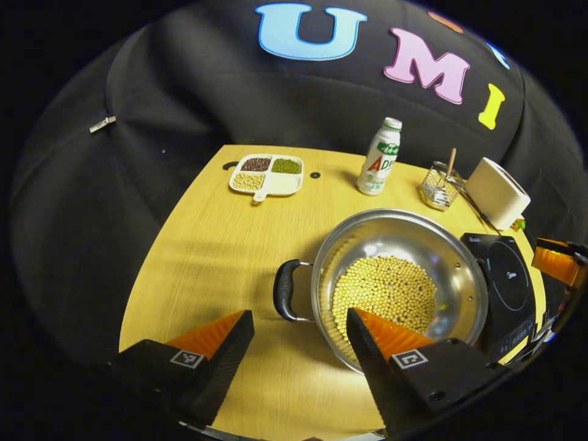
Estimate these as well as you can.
The estimated depth of the spot at (320, 117) from the camera is 534 mm.
Between the spot at (177, 221) and the spot at (190, 340), the one more in the foreground is the spot at (190, 340).
The camera is separated from the spot at (293, 348) by 200 mm.
The scene depth at the spot at (334, 186) is 451 mm.
The camera sees the spot at (428, 187) at a depth of 428 mm.
